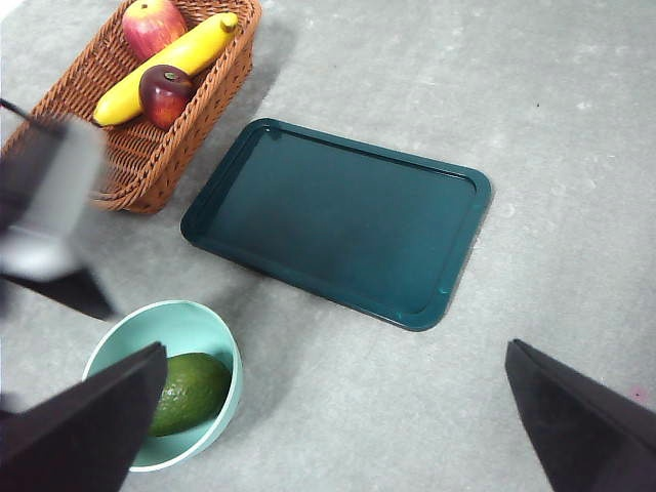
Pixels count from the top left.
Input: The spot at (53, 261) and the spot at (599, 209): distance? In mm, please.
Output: Approximately 395mm.
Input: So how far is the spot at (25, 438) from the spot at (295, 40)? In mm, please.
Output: Looks like 571mm.
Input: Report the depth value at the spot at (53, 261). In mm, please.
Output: The camera is 208mm from the spot at (53, 261).
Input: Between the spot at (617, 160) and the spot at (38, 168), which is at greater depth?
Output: The more distant is the spot at (617, 160).
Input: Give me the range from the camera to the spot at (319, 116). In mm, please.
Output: That's 503mm.
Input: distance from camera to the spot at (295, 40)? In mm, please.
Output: 572mm.
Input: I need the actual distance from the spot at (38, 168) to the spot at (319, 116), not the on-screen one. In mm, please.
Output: About 342mm, straight-line.
